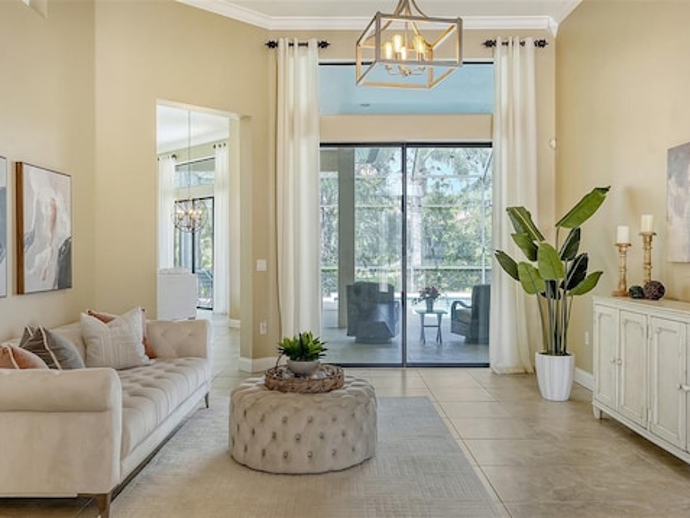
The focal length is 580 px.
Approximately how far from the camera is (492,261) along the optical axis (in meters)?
6.68

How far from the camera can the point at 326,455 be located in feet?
11.8

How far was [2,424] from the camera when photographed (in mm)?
2962

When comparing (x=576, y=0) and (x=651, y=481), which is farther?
(x=576, y=0)

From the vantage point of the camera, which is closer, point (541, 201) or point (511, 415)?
point (511, 415)

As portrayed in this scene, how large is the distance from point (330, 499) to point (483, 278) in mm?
4241

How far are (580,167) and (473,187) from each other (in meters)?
1.27

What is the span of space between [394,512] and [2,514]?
2075mm

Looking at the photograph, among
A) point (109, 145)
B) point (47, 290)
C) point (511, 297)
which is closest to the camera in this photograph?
point (47, 290)

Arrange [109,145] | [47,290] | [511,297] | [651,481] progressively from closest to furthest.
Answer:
[651,481] < [47,290] < [109,145] < [511,297]

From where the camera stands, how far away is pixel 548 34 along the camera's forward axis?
21.9ft

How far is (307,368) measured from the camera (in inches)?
152

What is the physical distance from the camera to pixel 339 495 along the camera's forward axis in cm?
329

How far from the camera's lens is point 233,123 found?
879 cm

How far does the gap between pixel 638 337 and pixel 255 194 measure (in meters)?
4.15

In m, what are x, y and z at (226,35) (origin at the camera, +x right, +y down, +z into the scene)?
(-1.29, -2.44, 6.32)

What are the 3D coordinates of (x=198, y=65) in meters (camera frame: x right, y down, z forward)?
(-1.55, -2.04, 6.13)

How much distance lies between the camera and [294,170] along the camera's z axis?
659 cm

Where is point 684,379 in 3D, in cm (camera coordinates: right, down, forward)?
(209, 74, 358)

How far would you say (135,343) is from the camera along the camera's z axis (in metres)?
4.51

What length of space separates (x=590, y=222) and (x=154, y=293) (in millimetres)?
4450

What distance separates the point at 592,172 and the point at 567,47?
157cm

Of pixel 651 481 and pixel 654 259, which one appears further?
pixel 654 259
